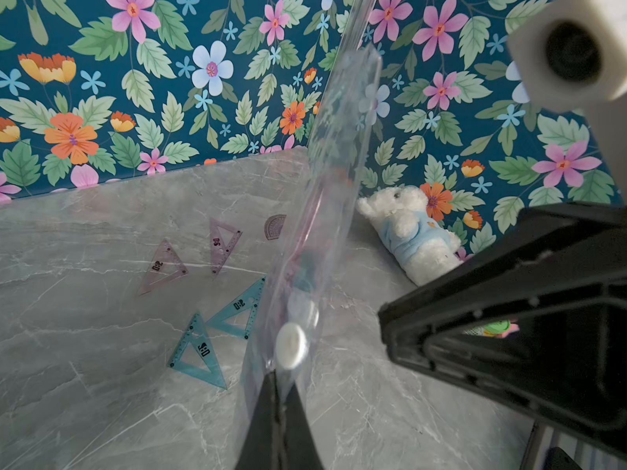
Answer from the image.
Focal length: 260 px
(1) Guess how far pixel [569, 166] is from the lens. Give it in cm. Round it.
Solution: 50 centimeters
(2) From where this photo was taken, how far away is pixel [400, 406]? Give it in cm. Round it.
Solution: 38 centimeters
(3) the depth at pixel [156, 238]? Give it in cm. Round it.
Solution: 41 centimeters
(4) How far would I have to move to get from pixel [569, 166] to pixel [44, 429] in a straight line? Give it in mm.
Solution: 797 millimeters
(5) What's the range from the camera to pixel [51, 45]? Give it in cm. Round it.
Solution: 32 centimeters
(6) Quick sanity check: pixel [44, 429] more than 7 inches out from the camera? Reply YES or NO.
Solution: YES
